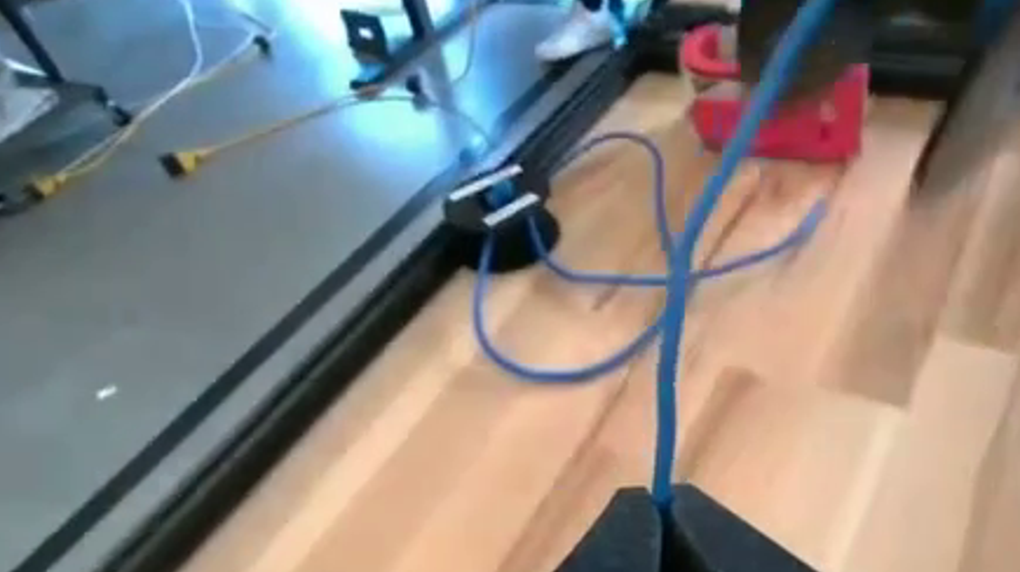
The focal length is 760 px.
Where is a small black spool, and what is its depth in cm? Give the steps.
Location: (495, 202)
Edge pixels: (455, 231), (546, 209)
Apparent size = √((546 - 455)² + (231 - 209)²) = 94 px
Real size ≈ 5.7 cm
Distance from the camera = focal length × real size / apparent size = 760 × 5.7 / 94 = 46.1 cm
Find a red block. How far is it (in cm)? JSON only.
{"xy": [814, 132], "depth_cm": 48.1}
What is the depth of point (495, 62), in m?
2.890
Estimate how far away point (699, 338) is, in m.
0.407
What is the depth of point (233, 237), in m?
2.295
